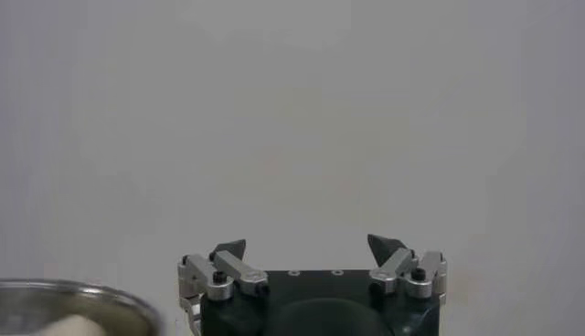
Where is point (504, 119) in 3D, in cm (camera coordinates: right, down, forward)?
(33.0, -8.6, 47.0)

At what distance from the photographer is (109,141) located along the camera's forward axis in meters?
0.42

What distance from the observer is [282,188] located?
0.45 m

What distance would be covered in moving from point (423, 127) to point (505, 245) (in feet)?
0.86

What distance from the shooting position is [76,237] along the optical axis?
0.43 metres

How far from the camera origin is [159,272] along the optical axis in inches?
17.33

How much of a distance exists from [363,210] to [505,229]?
265mm

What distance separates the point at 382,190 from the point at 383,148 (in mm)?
65

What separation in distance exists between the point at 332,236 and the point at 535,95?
383 mm

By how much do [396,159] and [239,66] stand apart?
0.27m

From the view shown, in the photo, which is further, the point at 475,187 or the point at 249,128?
the point at 475,187

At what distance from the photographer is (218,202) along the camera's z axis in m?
0.44

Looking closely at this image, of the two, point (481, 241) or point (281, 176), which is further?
point (481, 241)

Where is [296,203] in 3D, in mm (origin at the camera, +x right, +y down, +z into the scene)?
(3, 44, 454)

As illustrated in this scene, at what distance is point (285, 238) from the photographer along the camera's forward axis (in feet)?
1.51

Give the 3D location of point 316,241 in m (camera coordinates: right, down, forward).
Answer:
(0.034, 0.105, 0.466)

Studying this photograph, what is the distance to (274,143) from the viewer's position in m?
0.44

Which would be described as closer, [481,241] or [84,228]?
[84,228]

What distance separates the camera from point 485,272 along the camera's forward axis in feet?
1.70

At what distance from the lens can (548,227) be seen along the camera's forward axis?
1.694 ft

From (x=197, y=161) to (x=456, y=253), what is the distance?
0.45 m
